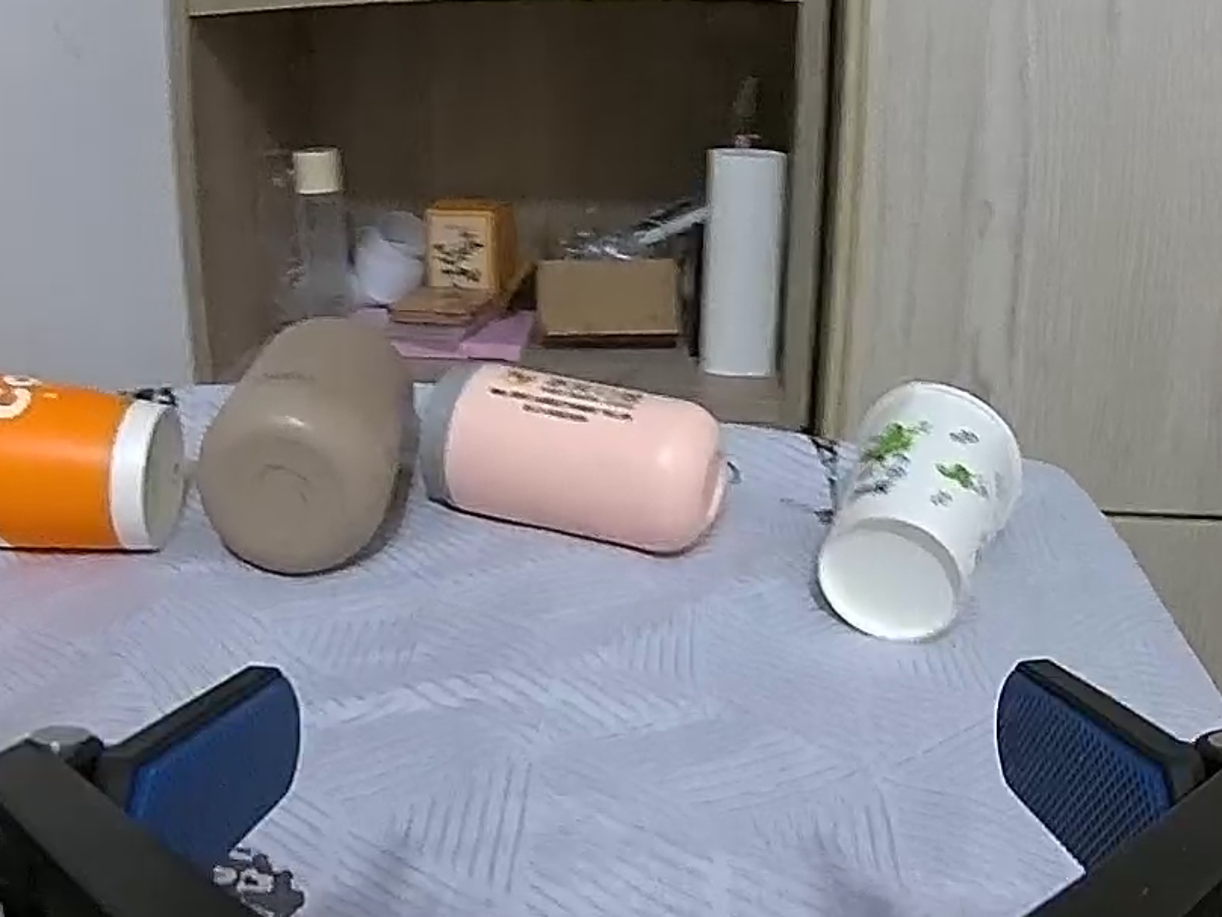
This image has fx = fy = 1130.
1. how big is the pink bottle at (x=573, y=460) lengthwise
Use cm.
It's 12.7cm long.
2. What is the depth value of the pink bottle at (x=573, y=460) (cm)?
Its depth is about 43.7cm.
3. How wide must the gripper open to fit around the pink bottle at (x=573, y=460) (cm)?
Probably around 6.1cm.
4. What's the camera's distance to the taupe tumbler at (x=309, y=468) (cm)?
About 40.0cm.
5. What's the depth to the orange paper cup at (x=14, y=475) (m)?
About 0.399m from the camera.
